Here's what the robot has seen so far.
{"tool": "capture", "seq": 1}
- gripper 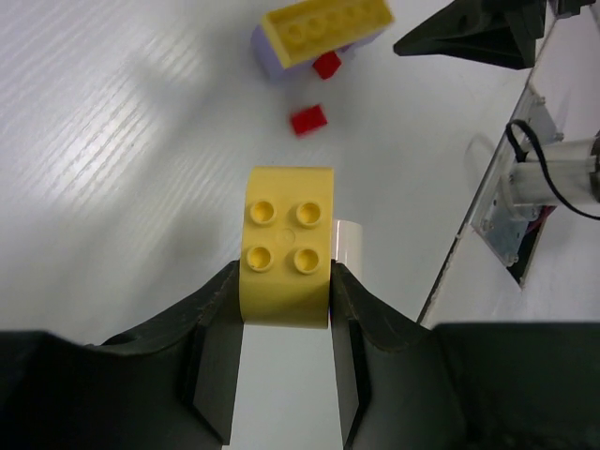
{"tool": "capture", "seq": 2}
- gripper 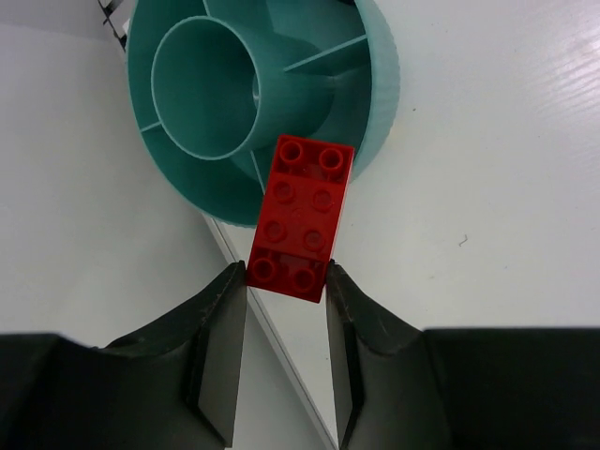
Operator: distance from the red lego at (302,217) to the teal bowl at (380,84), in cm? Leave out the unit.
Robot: 7.1
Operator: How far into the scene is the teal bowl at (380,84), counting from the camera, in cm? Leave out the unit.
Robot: 16.3
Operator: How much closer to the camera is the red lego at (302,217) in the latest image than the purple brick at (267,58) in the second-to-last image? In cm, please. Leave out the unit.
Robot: 8.9
